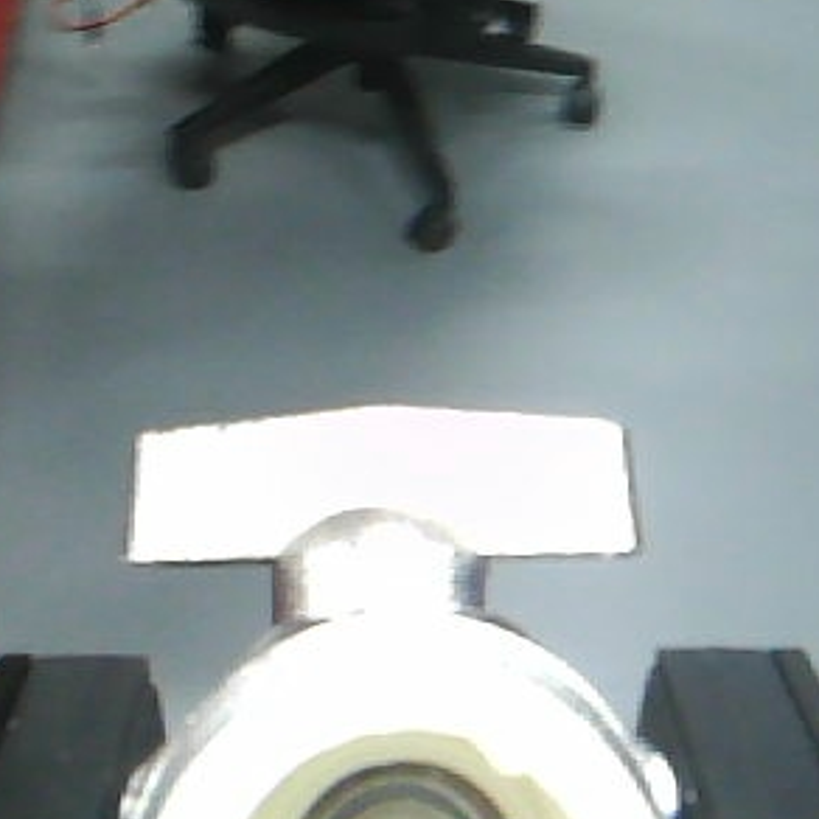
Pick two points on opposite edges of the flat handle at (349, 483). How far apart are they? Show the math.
Physical size ≈ 5.3 cm
Opposite edges: (131, 487), (628, 478)
Apparent size = sqrt((628 - 131)^2 + (487 - 478)^2) = 497 px
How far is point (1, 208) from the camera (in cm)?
179.2
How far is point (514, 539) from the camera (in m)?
0.139
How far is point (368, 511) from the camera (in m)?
0.125
